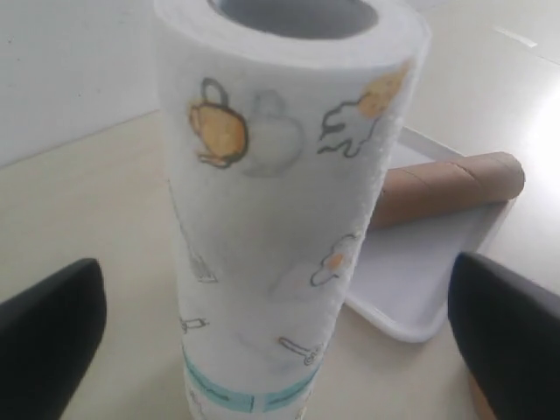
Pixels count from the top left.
The roll at x=281, y=201 is located 29 mm from the end effector's fingertips.
